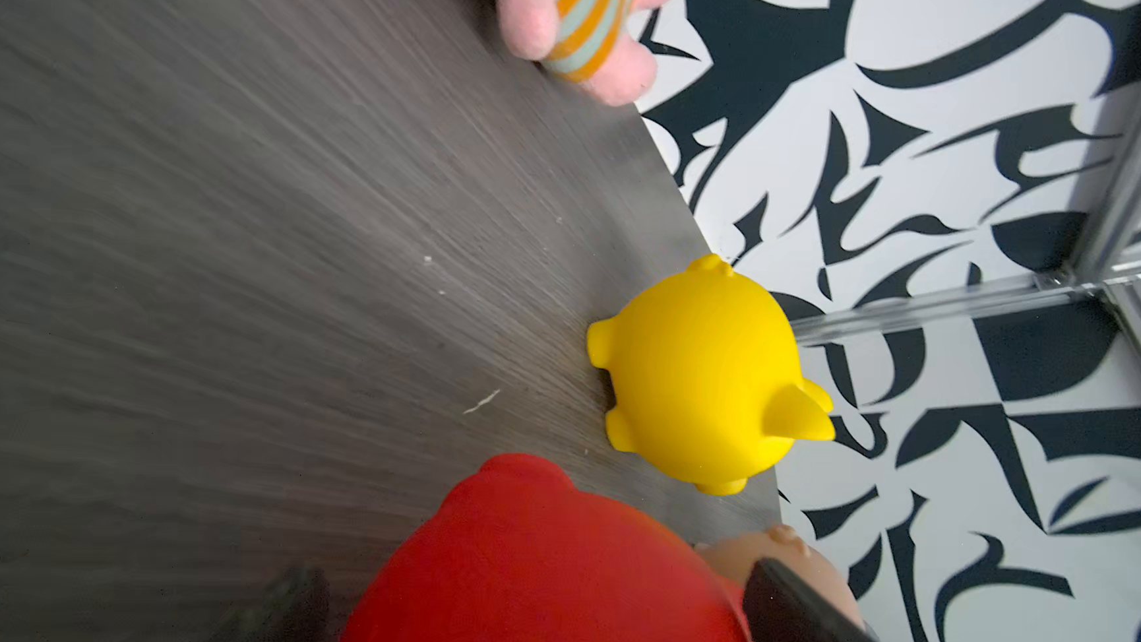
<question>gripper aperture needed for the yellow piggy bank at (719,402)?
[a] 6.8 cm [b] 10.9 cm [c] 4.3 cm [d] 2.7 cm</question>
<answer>[b]</answer>
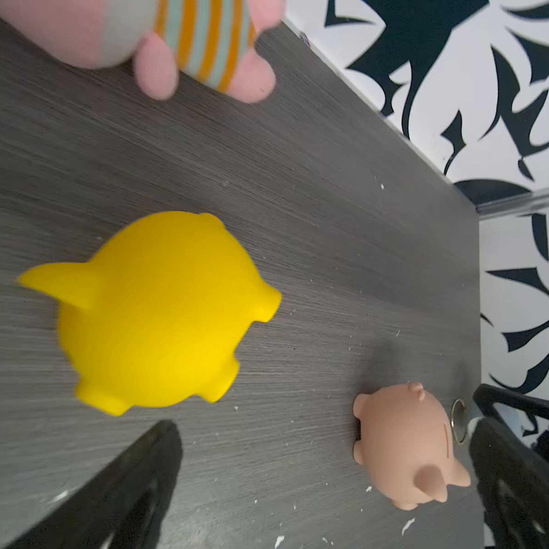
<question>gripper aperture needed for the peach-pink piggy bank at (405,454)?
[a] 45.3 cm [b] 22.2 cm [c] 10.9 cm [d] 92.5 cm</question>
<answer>[c]</answer>
